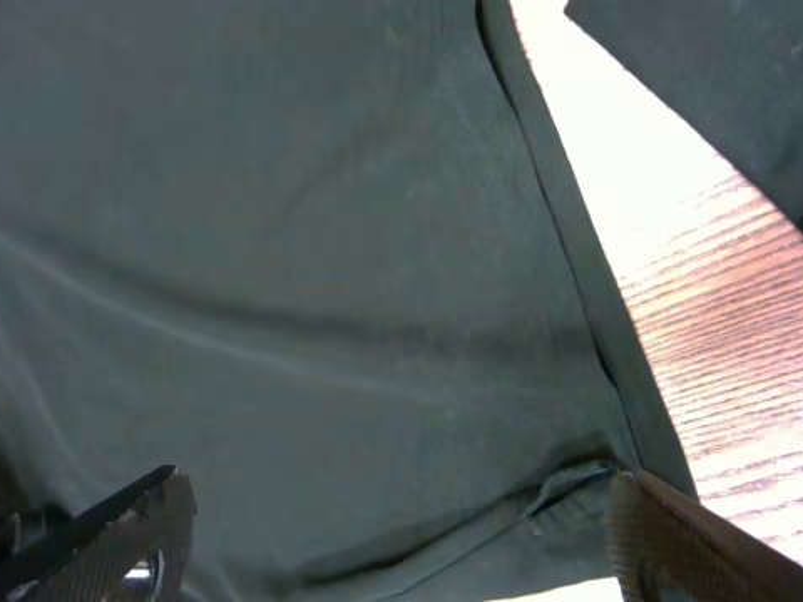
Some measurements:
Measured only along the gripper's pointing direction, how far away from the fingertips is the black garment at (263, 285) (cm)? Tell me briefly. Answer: Roughly 18.4 centimeters ahead of the tips.
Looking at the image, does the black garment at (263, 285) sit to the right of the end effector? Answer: No.
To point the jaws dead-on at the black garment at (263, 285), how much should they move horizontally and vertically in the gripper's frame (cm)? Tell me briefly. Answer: You'd move 7.0 centimeters left and 3.8 centimeters down.
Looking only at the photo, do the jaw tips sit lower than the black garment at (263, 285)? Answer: Yes.
